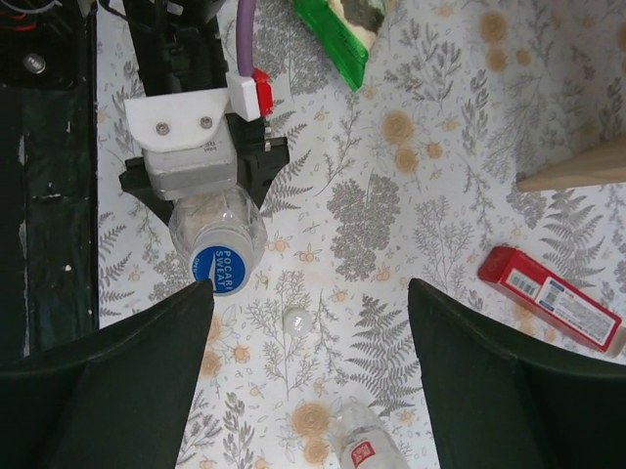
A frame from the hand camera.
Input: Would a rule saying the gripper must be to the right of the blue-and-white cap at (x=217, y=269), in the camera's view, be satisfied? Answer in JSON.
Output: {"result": "yes"}
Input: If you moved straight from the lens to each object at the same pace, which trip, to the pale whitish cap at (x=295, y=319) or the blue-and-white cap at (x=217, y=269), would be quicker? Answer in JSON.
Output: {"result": "the blue-and-white cap"}
